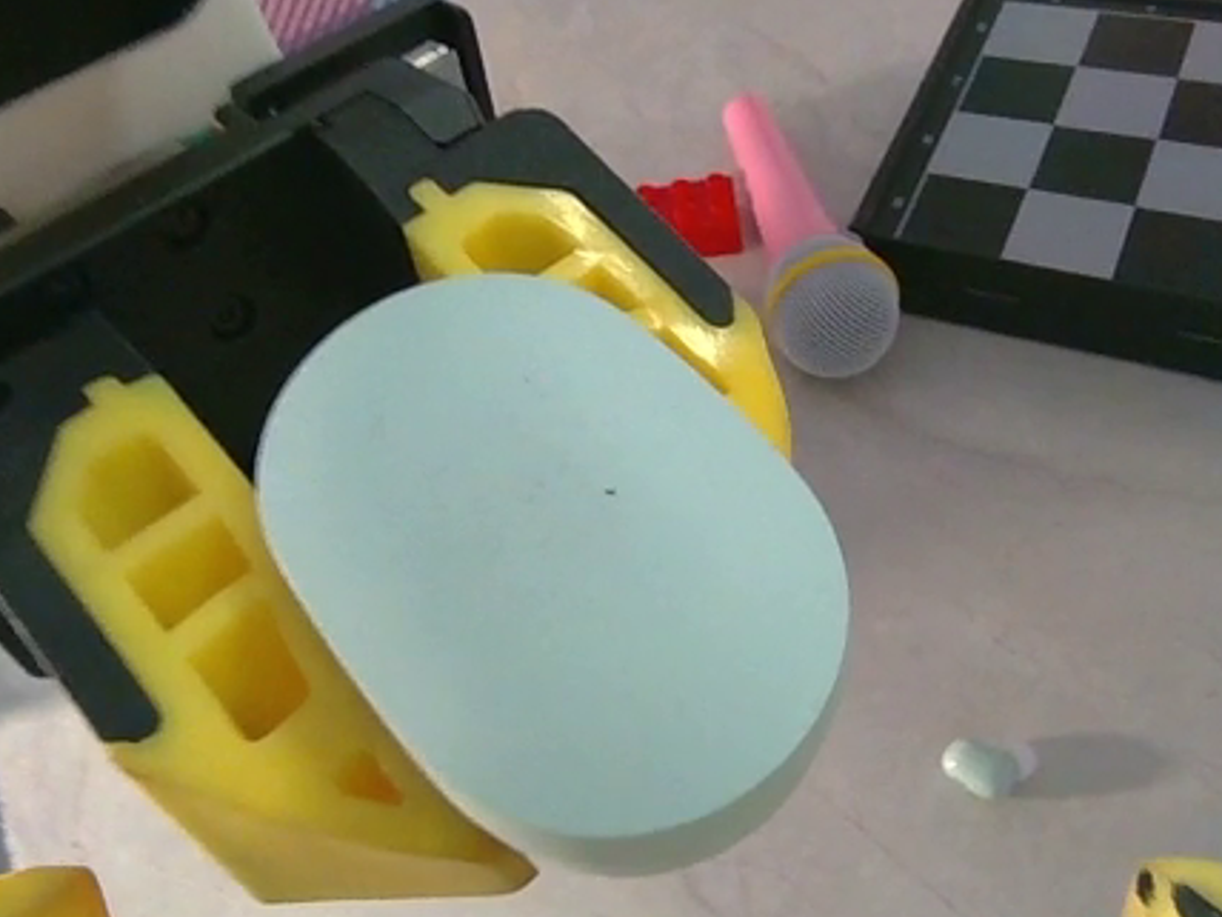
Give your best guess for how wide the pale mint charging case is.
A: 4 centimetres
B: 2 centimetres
A

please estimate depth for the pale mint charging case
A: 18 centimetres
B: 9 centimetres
B

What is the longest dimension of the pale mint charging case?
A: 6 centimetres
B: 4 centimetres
A

